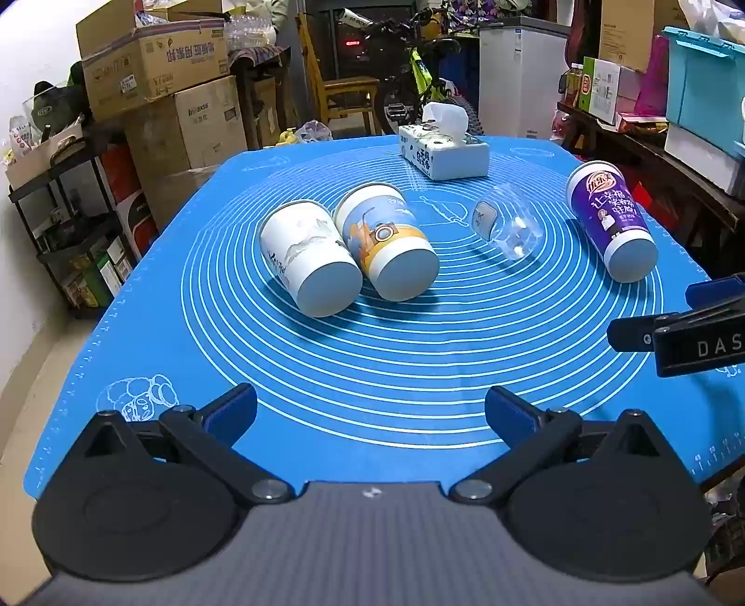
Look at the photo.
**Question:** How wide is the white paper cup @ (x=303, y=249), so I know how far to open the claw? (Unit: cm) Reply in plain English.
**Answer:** Looks like 5.3 centimetres.

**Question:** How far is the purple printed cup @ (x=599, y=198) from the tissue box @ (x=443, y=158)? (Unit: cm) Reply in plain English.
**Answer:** Close to 20.7 centimetres.

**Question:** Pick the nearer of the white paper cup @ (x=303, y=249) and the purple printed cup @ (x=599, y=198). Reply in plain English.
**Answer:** That would be the white paper cup.

